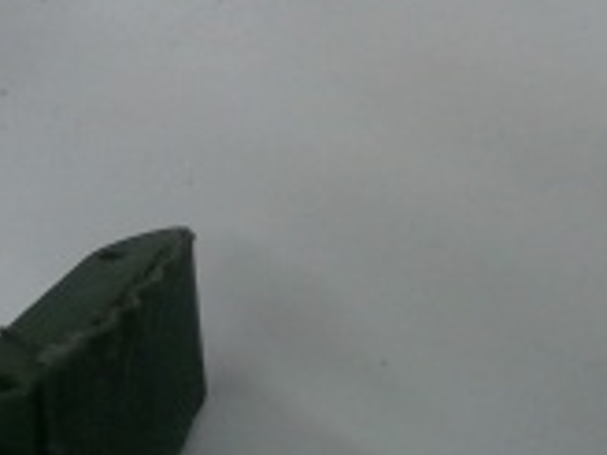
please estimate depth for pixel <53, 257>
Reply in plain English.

The camera is separated from pixel <53, 257> by 0.12 meters.

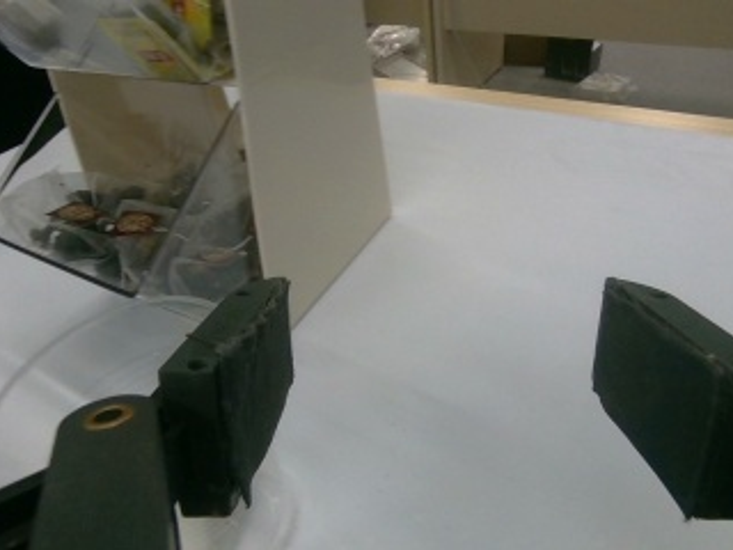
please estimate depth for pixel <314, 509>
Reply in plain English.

The camera is separated from pixel <314, 509> by 0.20 meters.

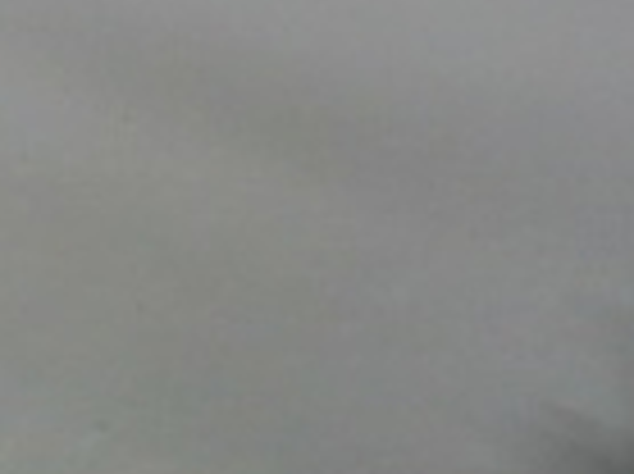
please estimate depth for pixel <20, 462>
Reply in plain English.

The camera is separated from pixel <20, 462> by 0.10 meters.

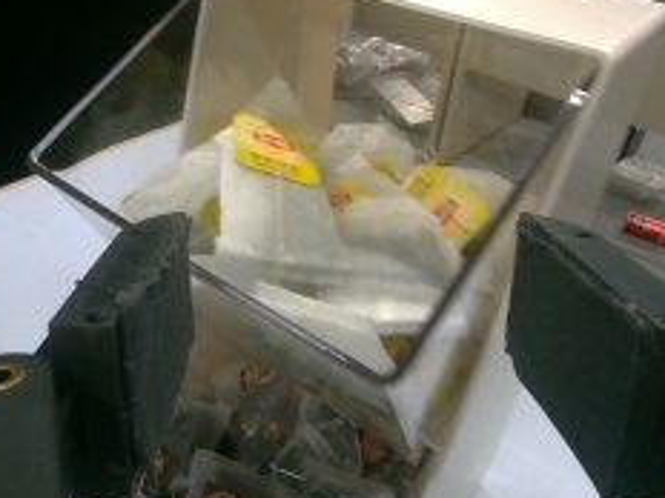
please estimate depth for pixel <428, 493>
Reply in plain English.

The camera is separated from pixel <428, 493> by 0.21 meters.

